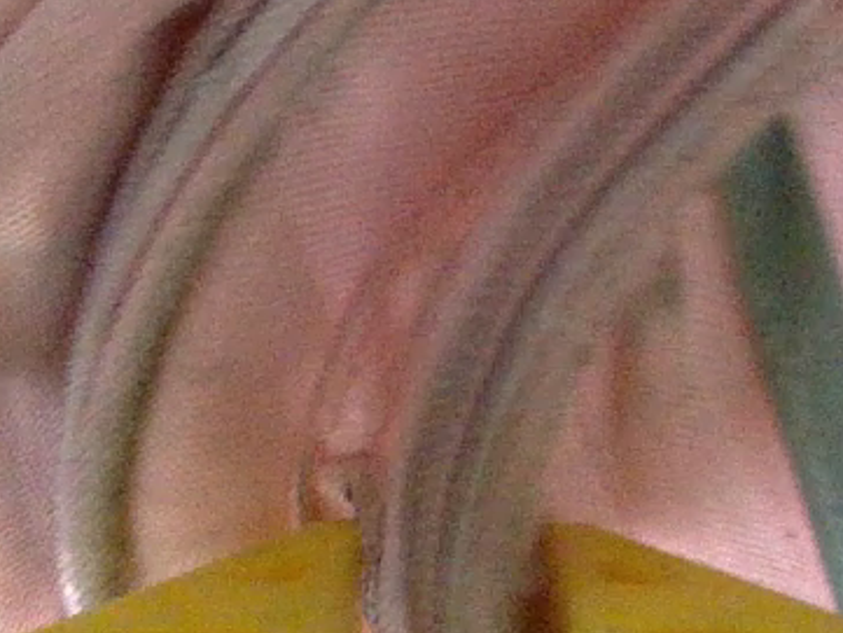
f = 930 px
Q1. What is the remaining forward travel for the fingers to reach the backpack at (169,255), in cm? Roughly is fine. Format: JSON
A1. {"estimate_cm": 2}

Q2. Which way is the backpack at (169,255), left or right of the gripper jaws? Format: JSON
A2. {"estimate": "left"}

